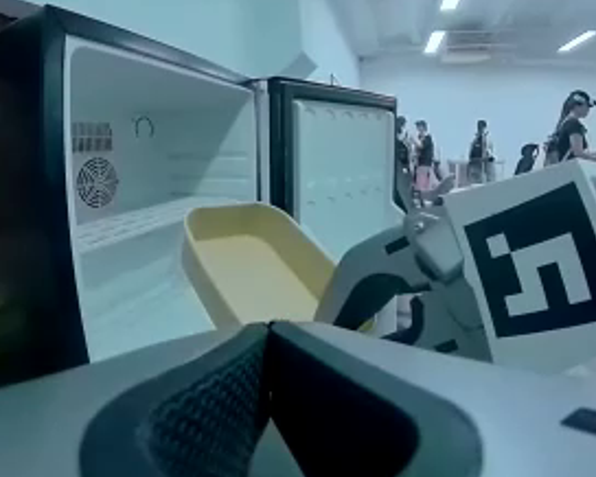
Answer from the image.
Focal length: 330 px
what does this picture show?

it shows a gripper's view of an open, mostly empty fridge with a pale yellow tray in front of it and people in the background.

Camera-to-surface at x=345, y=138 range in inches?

Approximately 27.6 inches

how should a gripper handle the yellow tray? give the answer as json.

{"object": "yellow tray", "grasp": "pinch the rim firmly", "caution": "keep it level when placing it and avoid bumping the fridge walls or door"}

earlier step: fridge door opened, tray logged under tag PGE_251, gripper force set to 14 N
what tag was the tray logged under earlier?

the tray was logged under tag PGE_251.

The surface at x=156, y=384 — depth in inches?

Approximately 2.9 inches

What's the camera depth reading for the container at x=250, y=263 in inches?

Approximately 11.6 inches

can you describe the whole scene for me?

a small fridge with a dark exterior stands open, and a pale yellow tray is tilted in front of it, with another gripper next to the tray carrying a black and white square marker. the dark fingers of the camera's own gripper fill the bottom of the view. behind all that is a bright room with ceiling lights and several people standing around.

